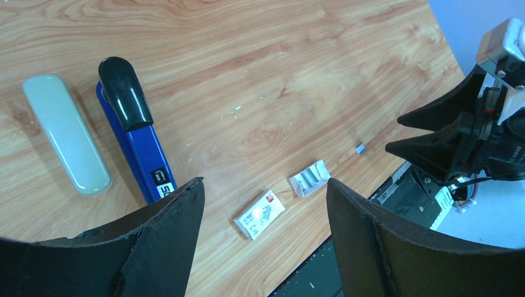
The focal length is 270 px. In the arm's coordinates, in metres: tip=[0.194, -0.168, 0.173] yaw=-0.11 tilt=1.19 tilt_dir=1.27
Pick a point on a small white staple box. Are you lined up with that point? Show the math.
Small white staple box: at (263, 210)
Where the gripper would land if lowered vertically: (198, 200)
Error right in the image ≈ 0.072 m
Error up in the image ≈ -0.010 m
Image right, in the arm's axes = (cos(yaw), sin(yaw)) = (cos(-0.11), sin(-0.11)) = (0.994, -0.110)
Image up, in the arm's axes = (-sin(yaw), cos(yaw)) = (0.110, 0.994)
Move = error right × image right + error up × image up = 0.072 × (0.994, -0.110) + (-0.010) × (0.110, 0.994) = (0.070, -0.018) m
Target = tip + move = (0.194, -0.168) + (0.070, -0.018) = (0.264, -0.186) m
Distance to move = √(0.070² + (-0.018)²) = 0.072 m
Lined up (within 0.02 m)? 0.072 ≥ 0.02, so no
